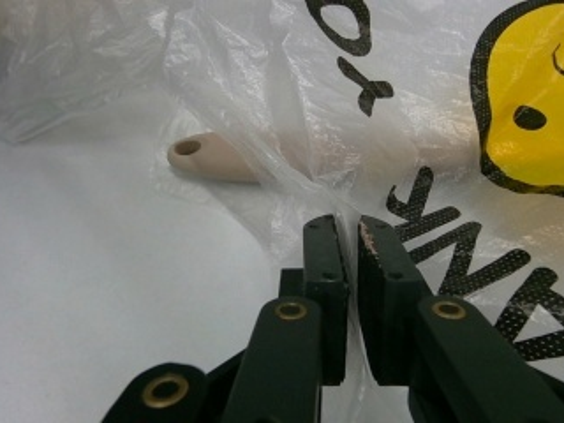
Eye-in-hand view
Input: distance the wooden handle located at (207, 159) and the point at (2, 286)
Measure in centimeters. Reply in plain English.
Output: The Euclidean distance from the wooden handle located at (207, 159) to the point at (2, 286) measures 10 centimetres.
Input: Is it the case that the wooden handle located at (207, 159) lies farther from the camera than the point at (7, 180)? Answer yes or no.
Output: No.
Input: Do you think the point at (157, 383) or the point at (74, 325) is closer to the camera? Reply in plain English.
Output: The nearer to the camera, of the point at (157, 383) and the point at (74, 325), is the point at (157, 383).
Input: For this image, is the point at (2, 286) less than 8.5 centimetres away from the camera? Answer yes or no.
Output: No.
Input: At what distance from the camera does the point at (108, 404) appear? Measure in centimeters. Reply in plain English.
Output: From the viewpoint of this photo, the point at (108, 404) is 13 centimetres away.
